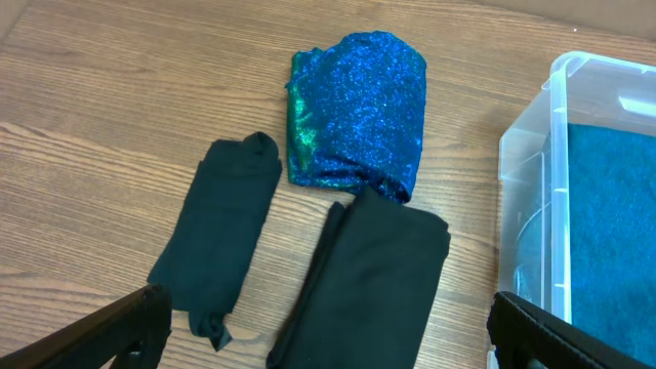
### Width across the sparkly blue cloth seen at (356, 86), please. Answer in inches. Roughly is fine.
About 6 inches

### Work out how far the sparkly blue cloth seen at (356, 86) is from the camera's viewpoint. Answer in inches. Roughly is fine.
About 15 inches

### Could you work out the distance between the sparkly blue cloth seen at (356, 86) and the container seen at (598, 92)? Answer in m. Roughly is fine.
About 0.26 meters

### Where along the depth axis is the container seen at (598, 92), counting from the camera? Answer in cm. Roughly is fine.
About 35 centimeters

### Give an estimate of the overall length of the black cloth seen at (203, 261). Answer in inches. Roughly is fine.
About 7 inches

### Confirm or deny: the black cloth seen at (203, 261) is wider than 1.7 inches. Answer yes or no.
Yes

